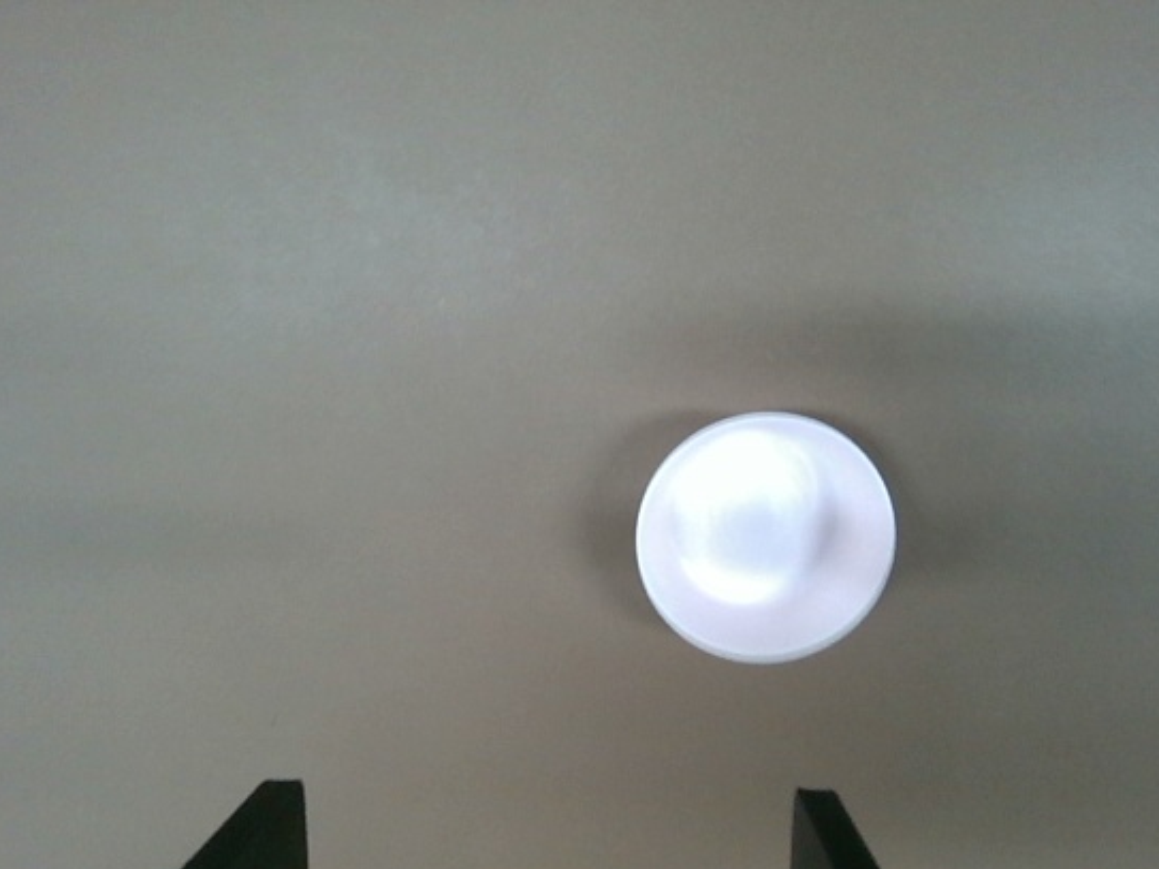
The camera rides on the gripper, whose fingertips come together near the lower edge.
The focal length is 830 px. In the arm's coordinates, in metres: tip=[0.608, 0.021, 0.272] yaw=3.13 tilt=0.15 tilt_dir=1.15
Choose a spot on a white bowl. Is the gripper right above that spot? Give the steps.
White bowl: pixel (763, 543)
Going straight down, the gripper lands at: (612, 525)
Offset right in the picture ≈ 0.076 m
Offset up in the picture ≈ -0.009 m
Picture right, in the arm's axes = (cos(yaw), sin(yaw)) = (cos(3.13), sin(3.13)) = (-1.000, 0.012)
Picture up, in the arm's axes = (-sin(yaw), cos(yaw)) = (-0.012, -1.000)
Move = offset right × picture right + offset up × picture up = 0.076 × (-1.000, 0.012) + (-0.009) × (-0.012, -1.000) = (-0.076, 0.010) m
Target = tip + move = (0.608, 0.021) + (-0.076, 0.010) = (0.532, 0.031) m
Distance to move = √((-0.076)² + 0.010²) = 0.077 m
Lined up (within 0.02 m)? 0.077 ≥ 0.02, so no
